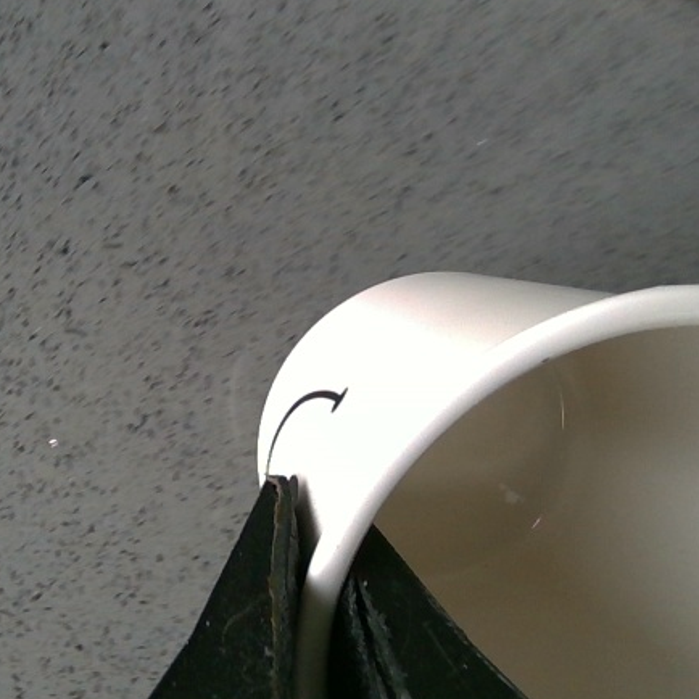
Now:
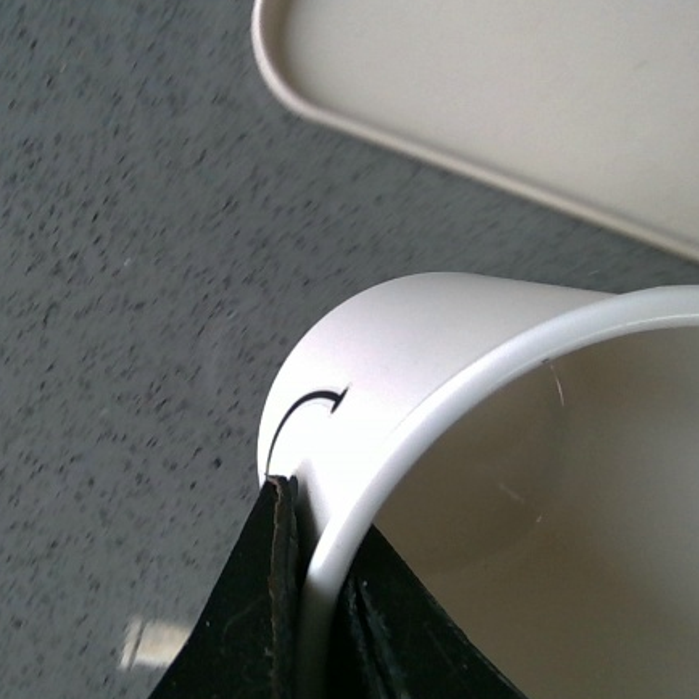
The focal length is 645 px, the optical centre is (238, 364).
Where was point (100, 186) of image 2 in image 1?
[460, 61]
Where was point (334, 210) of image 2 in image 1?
[697, 89]
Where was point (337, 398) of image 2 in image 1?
moved
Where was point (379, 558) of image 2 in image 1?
on the gripper
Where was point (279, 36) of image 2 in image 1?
out of view
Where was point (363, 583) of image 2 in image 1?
on the gripper
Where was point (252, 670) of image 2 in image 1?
on the gripper
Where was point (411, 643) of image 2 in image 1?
on the gripper
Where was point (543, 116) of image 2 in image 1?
out of view
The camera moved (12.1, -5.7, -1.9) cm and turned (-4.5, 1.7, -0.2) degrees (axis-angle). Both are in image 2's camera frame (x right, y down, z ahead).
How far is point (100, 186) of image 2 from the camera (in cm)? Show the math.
Same point in image 1: (460, 61)
Lens distortion: small
Without the rotation = (460, 61) rotated by (4.5, -1.7, 0.2) degrees = (449, 1)
Shift in x = 449 - 100 = 349 px
Pixels from centre = 449 - 238 = 211 px
Depth = (focal length * move right - pixels from centre * move ahead) / shift = (645 * 12.1 - 211 * (-1.9)) / 349 = (7804.5 - (-400.9)) / 349 = 8205.4 / 349 = 23.5 cm
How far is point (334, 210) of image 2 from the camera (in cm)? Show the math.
Same point in image 1: (697, 89)
Lens distortion: small
Without the rotation = (697, 89) rotated by (4.5, -1.7, 0.2) degrees = (686, 35)
Shift in x = 686 - 334 = 352 px
Pixels from centre = 686 - 238 = 448 px
Depth = (focal length * move right - pixels from centre * move ahead) / shift = (645 * 12.1 - 448 * (-1.9)) / 352 = (7804.5 - (-851.2)) / 352 = 8655.7 / 352 = 24.6 cm
